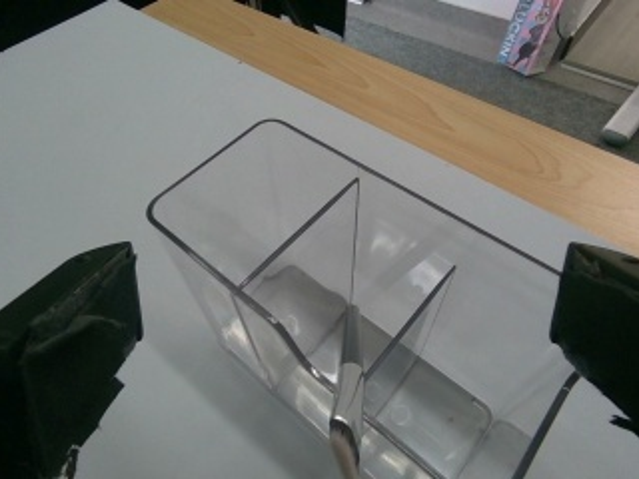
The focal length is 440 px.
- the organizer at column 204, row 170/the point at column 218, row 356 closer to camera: The organizer at column 204, row 170
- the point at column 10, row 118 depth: 0.332 m
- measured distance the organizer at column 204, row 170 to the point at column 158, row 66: 0.269 m
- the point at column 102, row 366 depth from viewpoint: 0.074 m
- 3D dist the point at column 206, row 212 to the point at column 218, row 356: 0.087 m
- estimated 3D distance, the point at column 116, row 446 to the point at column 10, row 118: 0.282 m
